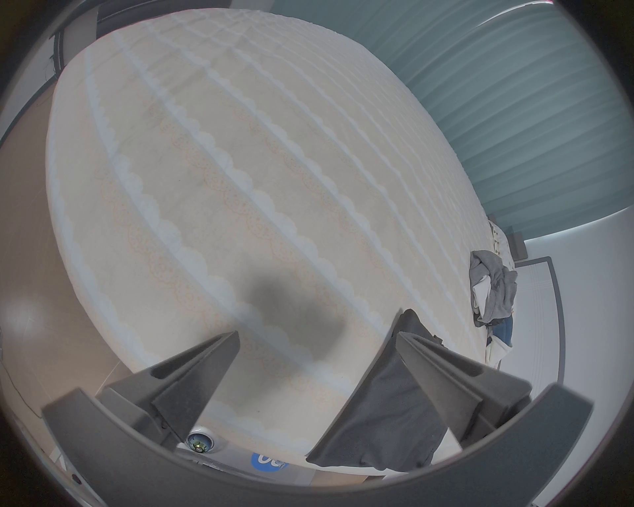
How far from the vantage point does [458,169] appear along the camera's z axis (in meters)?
0.682

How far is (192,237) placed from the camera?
112mm

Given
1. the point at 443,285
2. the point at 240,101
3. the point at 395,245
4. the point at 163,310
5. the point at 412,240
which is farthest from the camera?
the point at 443,285

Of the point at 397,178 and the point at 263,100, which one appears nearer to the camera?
the point at 263,100

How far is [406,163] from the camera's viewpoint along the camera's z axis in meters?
0.310

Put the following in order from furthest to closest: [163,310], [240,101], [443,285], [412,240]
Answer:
[443,285] → [412,240] → [240,101] → [163,310]

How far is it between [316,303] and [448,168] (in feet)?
2.448

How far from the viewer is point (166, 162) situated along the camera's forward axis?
107mm

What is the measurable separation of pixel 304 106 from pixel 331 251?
21.4 cm

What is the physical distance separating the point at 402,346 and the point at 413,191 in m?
0.306

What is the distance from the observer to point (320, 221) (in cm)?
17.3

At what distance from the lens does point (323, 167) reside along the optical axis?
0.625 feet

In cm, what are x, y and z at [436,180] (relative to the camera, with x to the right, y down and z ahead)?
(32.8, -20.0, 38.7)

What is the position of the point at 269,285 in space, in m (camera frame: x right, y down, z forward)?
(-0.037, 0.025, 0.136)

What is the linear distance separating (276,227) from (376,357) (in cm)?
17.8

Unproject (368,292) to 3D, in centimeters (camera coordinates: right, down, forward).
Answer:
(5.9, 4.4, 18.6)

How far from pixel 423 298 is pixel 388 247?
11.0 cm

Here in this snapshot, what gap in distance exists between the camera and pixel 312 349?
141mm

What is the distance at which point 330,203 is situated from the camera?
184 millimetres

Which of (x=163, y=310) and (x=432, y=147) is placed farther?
(x=432, y=147)

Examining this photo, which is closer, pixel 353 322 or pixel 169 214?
pixel 169 214

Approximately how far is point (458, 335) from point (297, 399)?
0.390m

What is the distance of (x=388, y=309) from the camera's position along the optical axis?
0.197 meters
